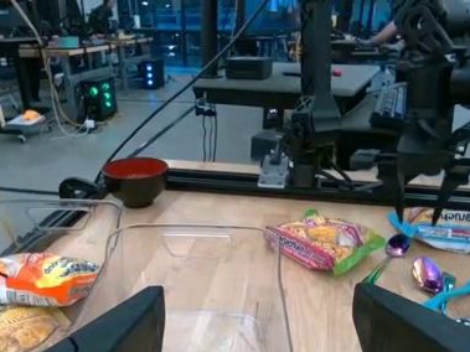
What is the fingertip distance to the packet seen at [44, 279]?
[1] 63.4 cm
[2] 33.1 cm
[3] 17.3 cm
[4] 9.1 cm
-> [2]
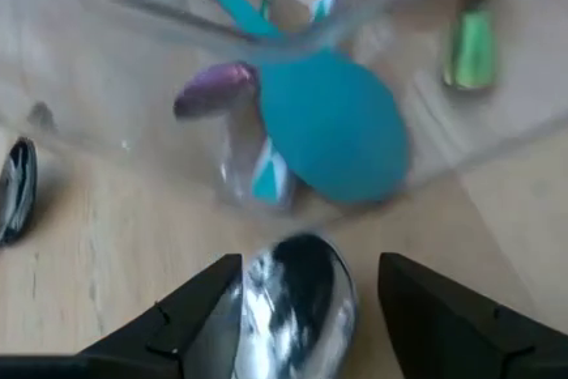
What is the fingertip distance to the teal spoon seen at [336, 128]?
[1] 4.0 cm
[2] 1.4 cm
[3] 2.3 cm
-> [1]
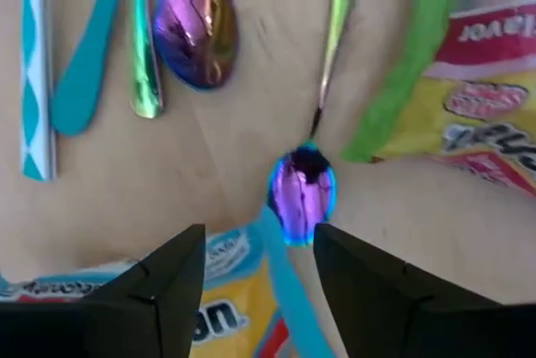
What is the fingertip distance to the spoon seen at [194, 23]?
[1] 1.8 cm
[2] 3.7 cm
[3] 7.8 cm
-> [3]
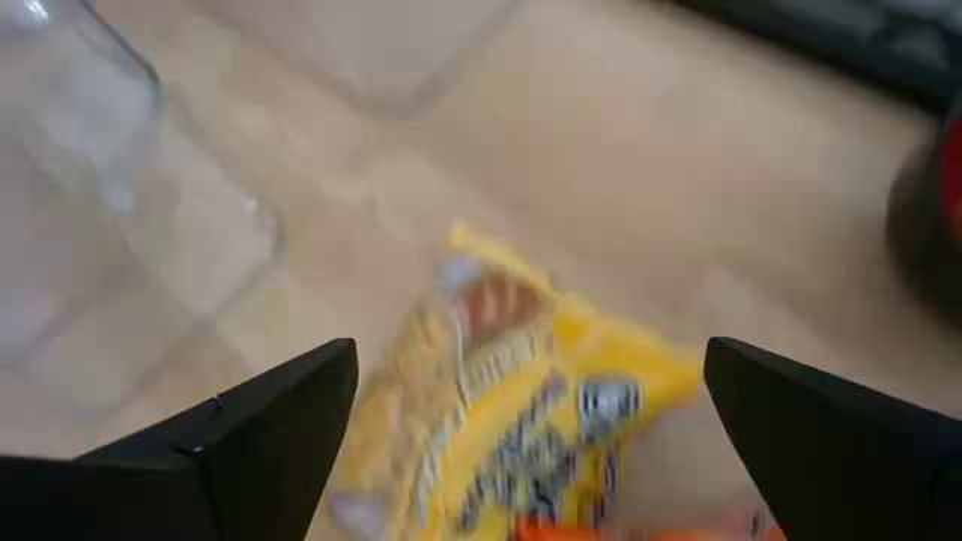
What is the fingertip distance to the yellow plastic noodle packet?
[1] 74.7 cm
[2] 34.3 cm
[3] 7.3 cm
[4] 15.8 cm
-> [3]
